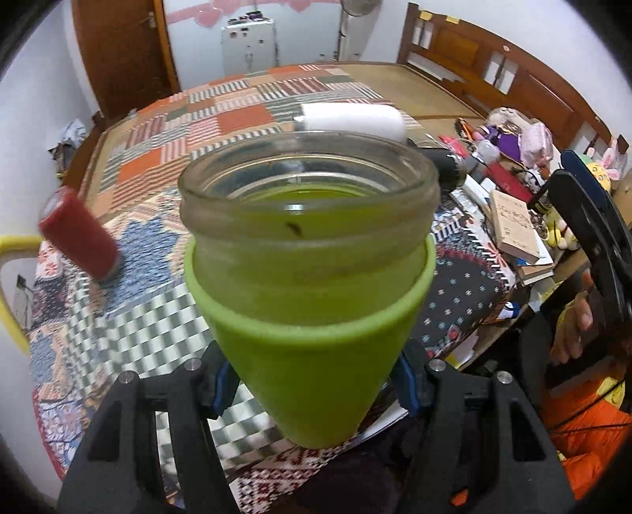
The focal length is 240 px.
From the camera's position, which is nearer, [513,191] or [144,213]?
[144,213]

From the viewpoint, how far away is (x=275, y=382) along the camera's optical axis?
0.06 m

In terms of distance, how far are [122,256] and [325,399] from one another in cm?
30.2

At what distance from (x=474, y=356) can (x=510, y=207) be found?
0.33 meters

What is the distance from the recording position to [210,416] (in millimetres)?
62

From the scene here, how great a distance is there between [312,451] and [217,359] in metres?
0.25

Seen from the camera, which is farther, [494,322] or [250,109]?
[250,109]

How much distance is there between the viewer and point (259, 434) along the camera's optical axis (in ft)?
0.50

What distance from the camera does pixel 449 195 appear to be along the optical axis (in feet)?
0.96

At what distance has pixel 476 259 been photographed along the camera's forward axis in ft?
0.80

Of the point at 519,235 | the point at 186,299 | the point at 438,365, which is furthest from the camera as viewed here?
the point at 519,235

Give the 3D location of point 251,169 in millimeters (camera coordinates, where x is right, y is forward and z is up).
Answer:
(-25, 88, 33)

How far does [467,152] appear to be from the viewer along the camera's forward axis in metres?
0.68

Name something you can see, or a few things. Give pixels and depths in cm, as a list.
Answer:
- green cup [316,301]: 4.8 cm

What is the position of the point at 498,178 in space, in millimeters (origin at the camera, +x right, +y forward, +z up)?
(589, 597, 248)

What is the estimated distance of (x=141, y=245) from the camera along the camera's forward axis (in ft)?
0.80

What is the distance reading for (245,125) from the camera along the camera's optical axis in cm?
67.6

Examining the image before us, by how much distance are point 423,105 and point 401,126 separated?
2.858 feet
